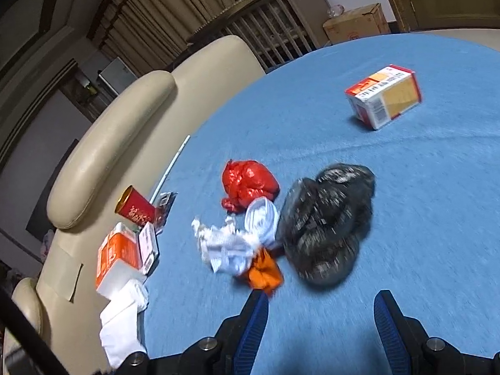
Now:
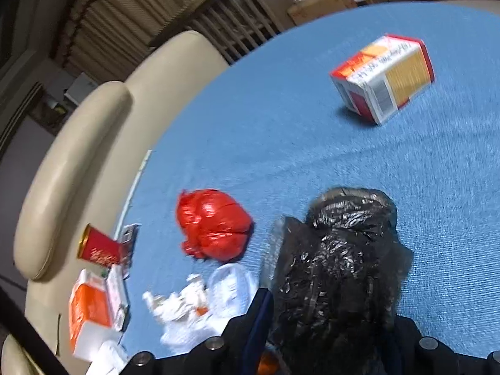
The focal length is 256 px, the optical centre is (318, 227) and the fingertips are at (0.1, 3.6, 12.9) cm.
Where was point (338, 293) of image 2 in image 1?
[330, 219]
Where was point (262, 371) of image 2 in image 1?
[271, 283]
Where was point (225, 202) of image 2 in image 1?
[262, 169]
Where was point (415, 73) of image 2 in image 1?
[405, 95]
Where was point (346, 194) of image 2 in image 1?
[343, 166]
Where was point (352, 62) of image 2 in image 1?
[361, 84]
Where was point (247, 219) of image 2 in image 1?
[275, 184]
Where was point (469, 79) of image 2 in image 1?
[448, 100]
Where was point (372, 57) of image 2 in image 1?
[375, 81]
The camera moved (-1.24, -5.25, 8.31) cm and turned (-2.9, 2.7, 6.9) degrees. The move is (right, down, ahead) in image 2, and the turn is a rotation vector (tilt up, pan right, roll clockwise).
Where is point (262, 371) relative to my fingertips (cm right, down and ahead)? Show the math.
In image 1: (271, 283)
Lens distortion: too large to triangulate
Depth by eye ~ 15.1 cm
Right of the camera ~ -3.8 cm
Down from the camera ~ 9.8 cm
From the fingertips = (right, down, depth) - fingertips = (-3.8, 9.8, 15.1) - (0.1, 3.6, 12.9) = (-3.9, 6.2, 2.2) cm
Is that point where the fingertips would close? no
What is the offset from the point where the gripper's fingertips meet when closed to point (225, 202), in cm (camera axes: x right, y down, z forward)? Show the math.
In image 1: (262, 169)
Lens distortion: small
Without the rotation = (262, 169) rotated by (2.9, -2.7, -6.9) degrees = (241, 163)
Disparity in y = 163 - 202 = -39 px
Pixels from centre = 163 - 227 = -64 px
Depth = (focal length * move down - pixels from centre * move ahead) / disparity = (256 * (-5.25) - (-64) * 8.31) / (-39) = (-1344 - (-531.84)) / (-39) = -812.16 / (-39) = 20.8 cm
Right of the camera ~ -7.9 cm
Down from the camera ~ -2.2 cm
From the fingertips = (right, down, depth) - fingertips = (-7.9, -2.2, 20.8) - (0.1, 3.6, 12.9) = (-8.0, -5.8, 7.9) cm
Is that point where the fingertips would close? no
